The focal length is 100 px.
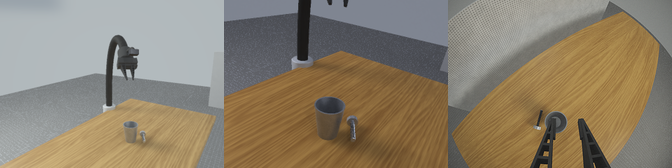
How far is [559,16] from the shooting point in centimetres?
65.3

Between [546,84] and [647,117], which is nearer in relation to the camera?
[546,84]

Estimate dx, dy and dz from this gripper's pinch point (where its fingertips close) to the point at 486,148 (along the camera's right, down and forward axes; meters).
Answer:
(-0.324, 0.244, 0.195)

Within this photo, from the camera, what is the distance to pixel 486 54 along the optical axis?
0.451 m

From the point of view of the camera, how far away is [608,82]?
45.5cm

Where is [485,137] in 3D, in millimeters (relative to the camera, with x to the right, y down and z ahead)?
(-322, 233, 310)

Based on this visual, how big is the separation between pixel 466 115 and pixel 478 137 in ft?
4.195

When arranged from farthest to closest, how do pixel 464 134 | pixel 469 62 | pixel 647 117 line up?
pixel 647 117 → pixel 469 62 → pixel 464 134

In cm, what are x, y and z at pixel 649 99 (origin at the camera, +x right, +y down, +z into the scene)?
(167.3, 29.9, 134.9)

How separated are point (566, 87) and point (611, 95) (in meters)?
0.218

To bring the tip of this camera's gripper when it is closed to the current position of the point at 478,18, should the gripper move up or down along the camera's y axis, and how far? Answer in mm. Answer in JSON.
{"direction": "up", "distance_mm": 323}

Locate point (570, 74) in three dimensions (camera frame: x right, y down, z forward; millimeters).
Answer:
(47, -43, 452)

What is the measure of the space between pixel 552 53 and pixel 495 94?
0.336 m

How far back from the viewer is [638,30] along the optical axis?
2.357ft

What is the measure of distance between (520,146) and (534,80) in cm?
28.0

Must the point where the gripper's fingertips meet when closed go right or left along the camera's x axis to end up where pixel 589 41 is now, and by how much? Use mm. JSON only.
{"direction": "right", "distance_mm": 171}

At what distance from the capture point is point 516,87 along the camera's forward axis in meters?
0.408

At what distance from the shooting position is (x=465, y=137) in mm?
288

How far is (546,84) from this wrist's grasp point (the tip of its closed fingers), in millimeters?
335

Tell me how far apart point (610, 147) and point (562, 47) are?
0.537 metres

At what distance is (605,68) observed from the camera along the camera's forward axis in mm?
485

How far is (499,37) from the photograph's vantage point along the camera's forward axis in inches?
17.61

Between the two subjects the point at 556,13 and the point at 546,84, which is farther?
the point at 556,13

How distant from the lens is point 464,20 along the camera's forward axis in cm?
22.3

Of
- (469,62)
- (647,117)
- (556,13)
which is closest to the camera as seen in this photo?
(469,62)

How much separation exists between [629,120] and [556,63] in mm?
461

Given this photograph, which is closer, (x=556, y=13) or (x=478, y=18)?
(x=478, y=18)
